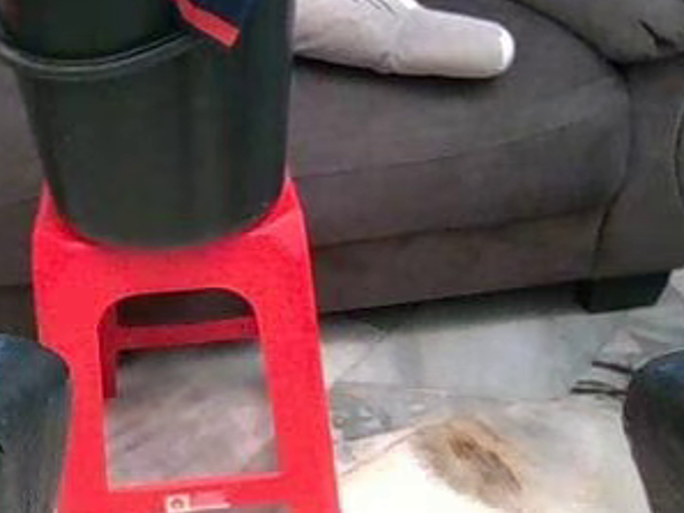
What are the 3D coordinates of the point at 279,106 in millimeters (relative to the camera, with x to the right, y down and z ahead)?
(-55, -131, 835)

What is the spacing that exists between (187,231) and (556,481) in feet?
1.952

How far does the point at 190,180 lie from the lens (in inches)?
31.57

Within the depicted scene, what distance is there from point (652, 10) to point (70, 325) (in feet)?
2.686

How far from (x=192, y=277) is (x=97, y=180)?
0.435 ft

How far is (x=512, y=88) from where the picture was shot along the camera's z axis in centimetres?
120.6

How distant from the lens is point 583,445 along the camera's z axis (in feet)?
3.973

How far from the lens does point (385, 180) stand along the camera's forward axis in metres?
1.192

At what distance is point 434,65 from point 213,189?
447mm

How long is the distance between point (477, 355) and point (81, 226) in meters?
0.702

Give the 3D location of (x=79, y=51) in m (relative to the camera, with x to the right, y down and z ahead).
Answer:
(-0.203, -0.158, 0.727)

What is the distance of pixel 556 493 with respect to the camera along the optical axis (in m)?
1.137

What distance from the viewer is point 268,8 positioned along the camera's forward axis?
2.470ft

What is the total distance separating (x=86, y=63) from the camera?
2.371 feet

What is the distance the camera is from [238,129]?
2.611ft

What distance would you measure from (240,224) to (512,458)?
537 mm

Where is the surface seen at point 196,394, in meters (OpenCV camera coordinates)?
(-0.198, 0.190, 1.265)

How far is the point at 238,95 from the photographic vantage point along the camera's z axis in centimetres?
77.4
